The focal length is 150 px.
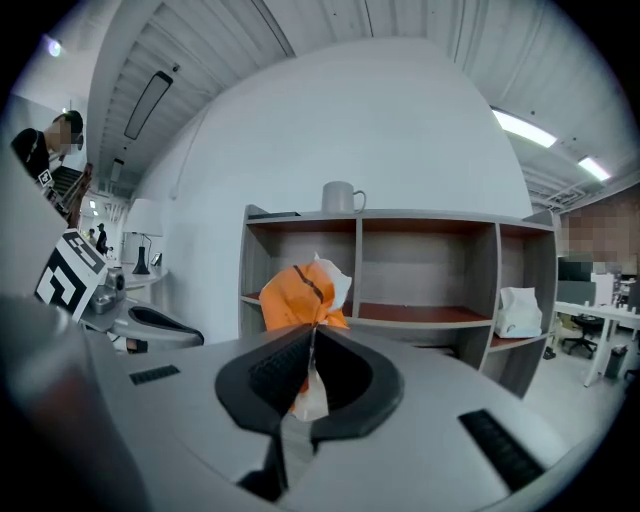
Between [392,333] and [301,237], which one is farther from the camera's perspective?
[301,237]

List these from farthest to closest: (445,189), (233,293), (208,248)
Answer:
1. (208,248)
2. (233,293)
3. (445,189)

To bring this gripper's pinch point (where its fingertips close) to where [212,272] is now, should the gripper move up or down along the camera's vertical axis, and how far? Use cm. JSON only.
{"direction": "down", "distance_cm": 3.7}

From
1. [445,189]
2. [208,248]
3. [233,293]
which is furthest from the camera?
[208,248]

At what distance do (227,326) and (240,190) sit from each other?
0.607m

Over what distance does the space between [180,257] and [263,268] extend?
734mm

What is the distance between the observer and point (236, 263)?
571 millimetres

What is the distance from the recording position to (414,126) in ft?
1.260

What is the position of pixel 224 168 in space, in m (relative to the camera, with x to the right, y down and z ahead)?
(-0.498, -0.449, 0.663)

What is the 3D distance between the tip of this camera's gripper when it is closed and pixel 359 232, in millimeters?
233

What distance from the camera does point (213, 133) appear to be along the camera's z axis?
77.9 cm

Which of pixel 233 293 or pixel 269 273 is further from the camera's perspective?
pixel 233 293

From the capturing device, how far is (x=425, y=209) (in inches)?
14.57

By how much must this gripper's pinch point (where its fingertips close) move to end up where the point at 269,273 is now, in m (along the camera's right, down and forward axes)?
(-0.164, 0.017, 0.402)

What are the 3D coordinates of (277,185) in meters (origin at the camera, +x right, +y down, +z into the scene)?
(-0.156, -0.257, 0.533)

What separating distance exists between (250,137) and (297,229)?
24.34 inches

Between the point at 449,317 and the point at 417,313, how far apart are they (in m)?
0.073

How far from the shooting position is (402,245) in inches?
15.26

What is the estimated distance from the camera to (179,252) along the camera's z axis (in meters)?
0.760

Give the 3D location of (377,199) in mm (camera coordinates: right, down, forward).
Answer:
(173, -159, 415)

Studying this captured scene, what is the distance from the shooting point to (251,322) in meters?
0.417

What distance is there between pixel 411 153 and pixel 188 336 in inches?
25.93

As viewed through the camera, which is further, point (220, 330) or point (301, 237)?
point (220, 330)

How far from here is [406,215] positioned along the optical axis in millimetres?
270

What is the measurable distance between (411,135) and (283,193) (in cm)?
49.6

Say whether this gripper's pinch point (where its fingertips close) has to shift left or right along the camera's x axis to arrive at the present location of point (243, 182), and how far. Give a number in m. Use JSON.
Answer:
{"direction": "left", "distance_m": 0.328}

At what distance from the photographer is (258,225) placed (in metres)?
0.411
